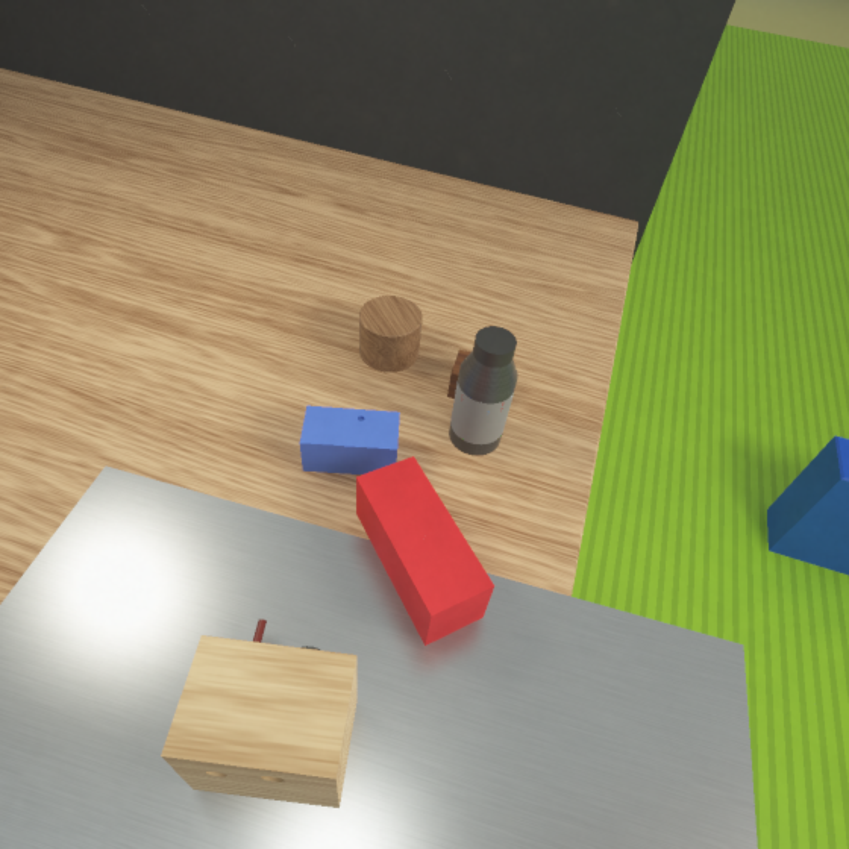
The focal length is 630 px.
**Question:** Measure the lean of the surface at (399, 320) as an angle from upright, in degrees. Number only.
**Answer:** 90

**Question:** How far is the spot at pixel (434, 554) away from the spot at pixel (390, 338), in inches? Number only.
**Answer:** 8

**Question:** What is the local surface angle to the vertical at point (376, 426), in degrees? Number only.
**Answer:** 90

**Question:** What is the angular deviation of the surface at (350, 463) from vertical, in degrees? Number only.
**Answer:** 0

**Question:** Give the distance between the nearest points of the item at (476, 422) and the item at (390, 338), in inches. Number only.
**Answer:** 3

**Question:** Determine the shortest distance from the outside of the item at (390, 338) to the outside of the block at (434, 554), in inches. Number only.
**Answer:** 5

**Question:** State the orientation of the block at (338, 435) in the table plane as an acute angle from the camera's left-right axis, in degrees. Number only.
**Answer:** 1

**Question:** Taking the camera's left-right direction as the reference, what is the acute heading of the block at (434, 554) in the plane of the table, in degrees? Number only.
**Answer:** 62

